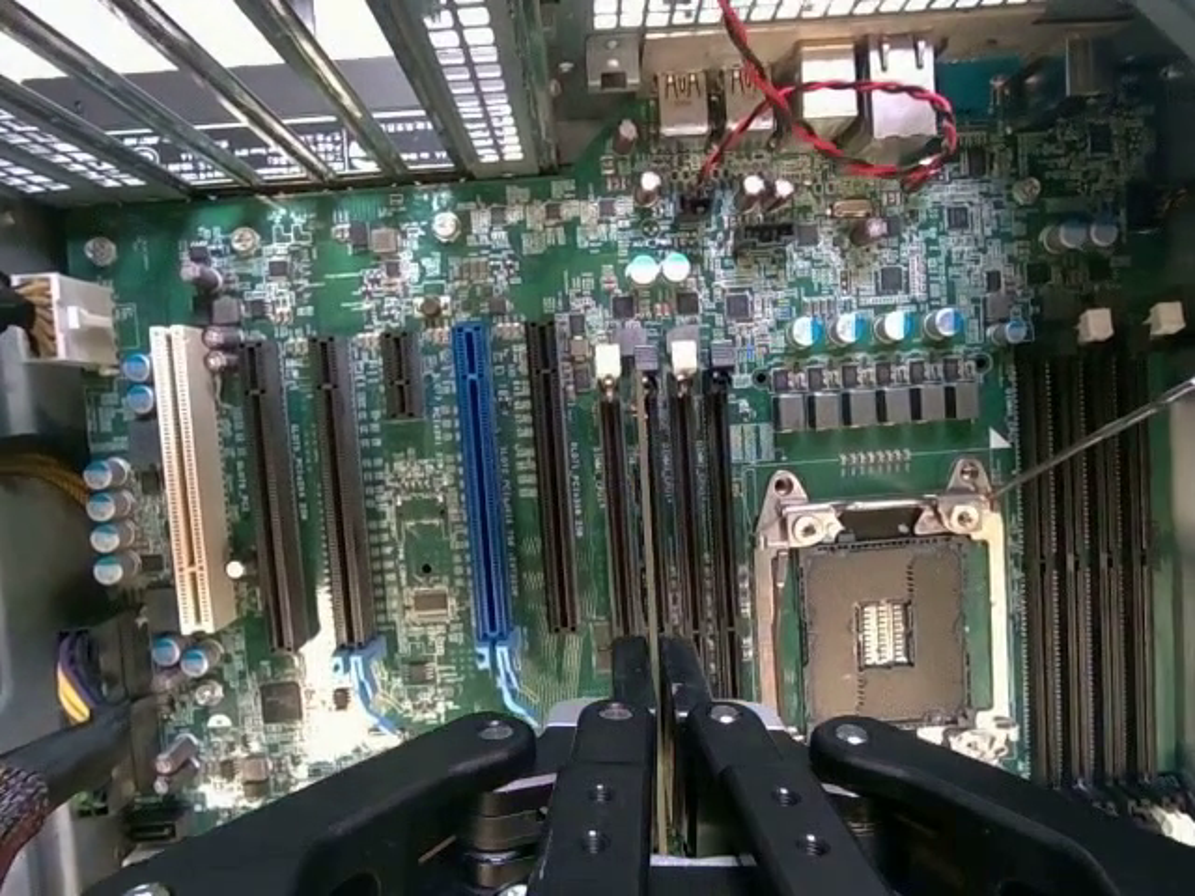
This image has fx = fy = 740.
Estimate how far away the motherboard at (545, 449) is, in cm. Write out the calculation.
Physical size ≈ 26.7 cm
Endpoints: (131, 478), (1021, 416)
Size in pixels = √((1021 − 131)² + (478 − 416)²) = 892 px
Distance = focal length × physical size ÷ size in pixels = 740 × 26.7 ÷ 892 = 22.2 cm
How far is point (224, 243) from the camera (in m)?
0.213
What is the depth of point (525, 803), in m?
0.100
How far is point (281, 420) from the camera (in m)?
0.213
